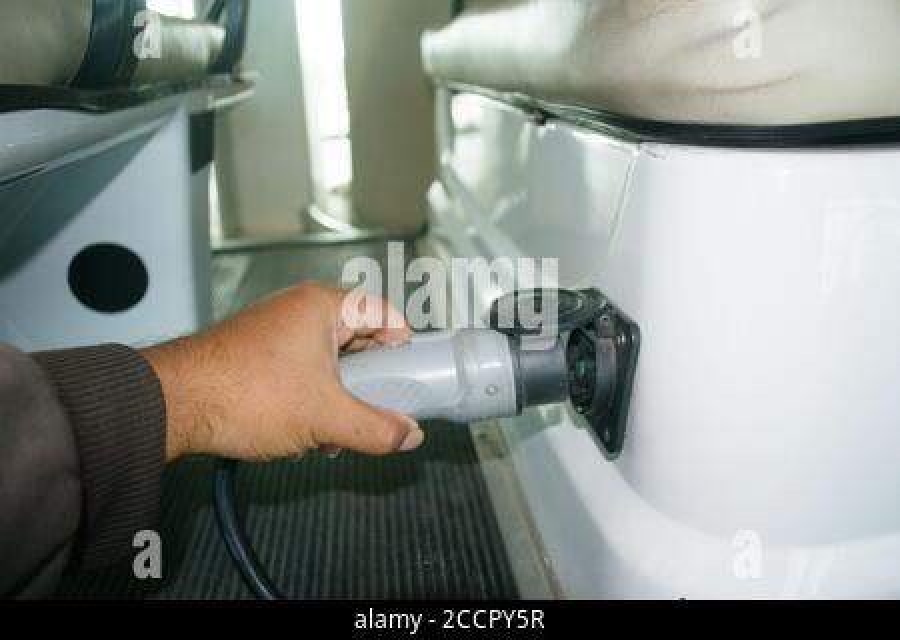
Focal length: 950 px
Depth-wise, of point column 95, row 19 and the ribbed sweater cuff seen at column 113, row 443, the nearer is the ribbed sweater cuff seen at column 113, row 443.
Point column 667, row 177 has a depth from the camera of 44.1 cm.
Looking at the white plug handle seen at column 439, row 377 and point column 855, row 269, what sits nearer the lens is point column 855, row 269.
